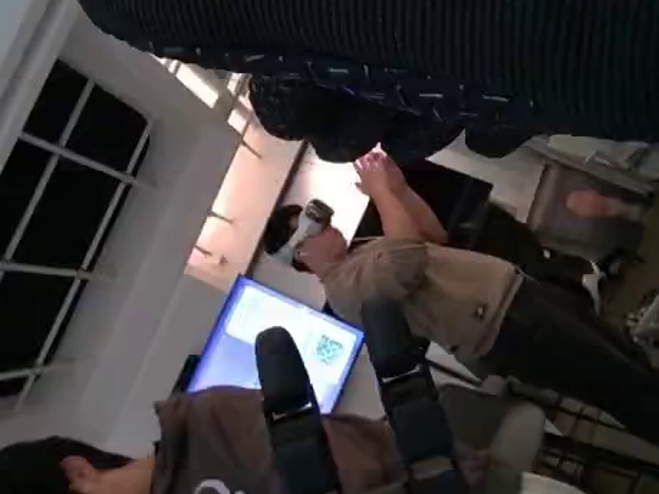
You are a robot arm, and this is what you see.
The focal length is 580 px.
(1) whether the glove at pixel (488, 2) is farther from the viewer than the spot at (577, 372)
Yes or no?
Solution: No
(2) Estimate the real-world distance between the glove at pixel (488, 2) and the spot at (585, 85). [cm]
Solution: Roughly 1.5 centimeters in a straight line.
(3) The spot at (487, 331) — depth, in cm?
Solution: About 117.7 centimeters.
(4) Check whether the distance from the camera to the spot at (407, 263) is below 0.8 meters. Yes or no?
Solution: No
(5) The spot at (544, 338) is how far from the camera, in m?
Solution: Around 1.166 meters.
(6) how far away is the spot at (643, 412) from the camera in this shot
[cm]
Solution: Somewhere near 117.6 centimeters.
